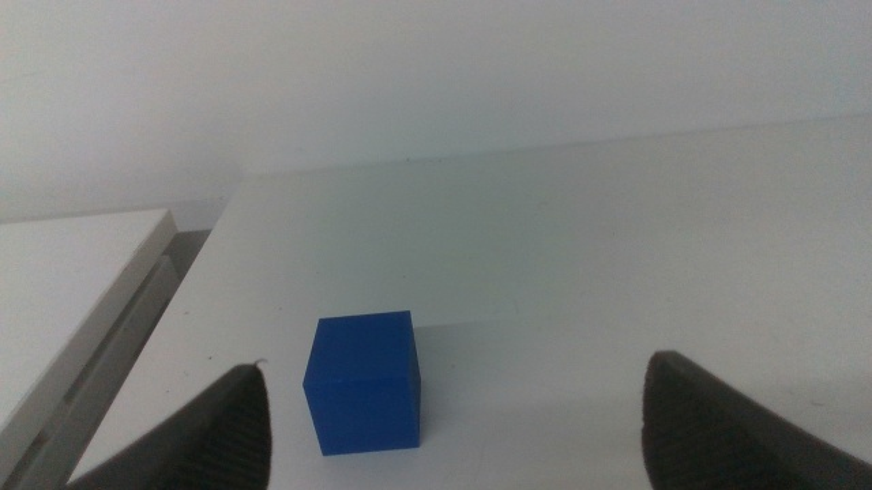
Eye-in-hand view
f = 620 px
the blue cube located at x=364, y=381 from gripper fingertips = 174 mm.
